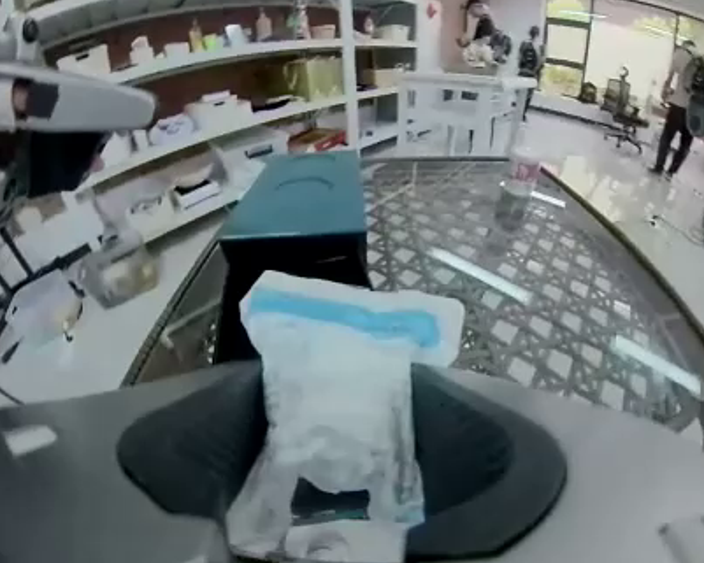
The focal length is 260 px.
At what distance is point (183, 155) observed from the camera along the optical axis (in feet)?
5.110

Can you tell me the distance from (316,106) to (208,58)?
81.0 cm

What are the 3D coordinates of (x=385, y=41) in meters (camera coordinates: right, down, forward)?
(0.310, -1.994, 1.654)

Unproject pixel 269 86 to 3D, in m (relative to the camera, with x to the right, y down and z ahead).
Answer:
(-0.655, -1.527, 1.675)

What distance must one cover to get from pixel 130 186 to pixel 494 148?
10.884 ft

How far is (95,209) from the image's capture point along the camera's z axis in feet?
4.191

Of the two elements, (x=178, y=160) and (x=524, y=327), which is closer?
(x=524, y=327)

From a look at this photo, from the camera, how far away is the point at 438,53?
2186 mm

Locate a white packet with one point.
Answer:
(341, 390)

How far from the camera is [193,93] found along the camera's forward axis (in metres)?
1.413

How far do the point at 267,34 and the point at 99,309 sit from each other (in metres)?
2.093

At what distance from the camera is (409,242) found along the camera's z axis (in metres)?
0.367

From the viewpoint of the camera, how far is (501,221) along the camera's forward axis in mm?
383

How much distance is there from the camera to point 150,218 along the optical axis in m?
1.209

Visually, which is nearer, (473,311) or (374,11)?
(473,311)

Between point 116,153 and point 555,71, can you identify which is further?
point 555,71

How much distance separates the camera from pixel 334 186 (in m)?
0.315

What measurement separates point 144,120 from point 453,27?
5.004m
